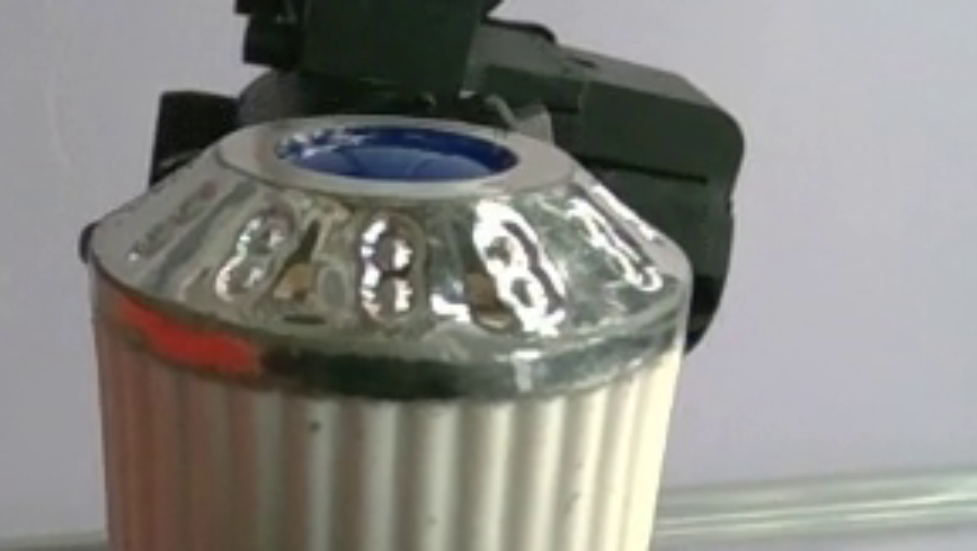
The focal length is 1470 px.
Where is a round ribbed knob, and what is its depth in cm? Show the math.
Location: (387, 295)
Edge pixels: (103, 419), (667, 419)
Span in pixels = 667 - 103 = 564 px
Real span ≈ 3.7 cm
Depth = focal length · real span / span in pixels = 1470 · 3.7 / 564 = 9.6 cm
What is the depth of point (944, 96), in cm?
79.6
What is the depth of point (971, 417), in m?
0.957
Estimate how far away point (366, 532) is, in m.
0.090
